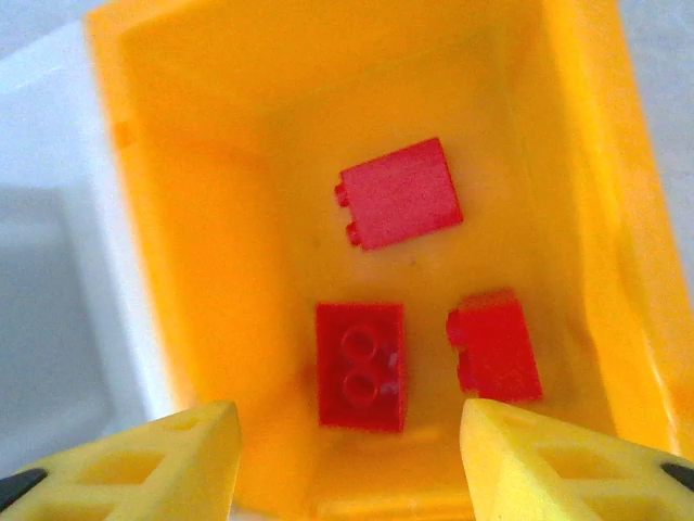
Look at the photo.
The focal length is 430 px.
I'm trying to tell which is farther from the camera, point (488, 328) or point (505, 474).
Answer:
Point (488, 328) is farther.
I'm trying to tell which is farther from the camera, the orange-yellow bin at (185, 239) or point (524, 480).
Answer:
The orange-yellow bin at (185, 239) is farther.
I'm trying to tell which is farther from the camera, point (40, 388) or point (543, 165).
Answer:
Point (40, 388) is farther.
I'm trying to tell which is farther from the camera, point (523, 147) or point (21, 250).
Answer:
Point (21, 250) is farther.
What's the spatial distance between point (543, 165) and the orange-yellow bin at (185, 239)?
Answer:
4.4 inches
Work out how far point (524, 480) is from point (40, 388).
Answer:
8.3 inches or so.
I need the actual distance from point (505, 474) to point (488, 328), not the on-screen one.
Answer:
2.9 inches
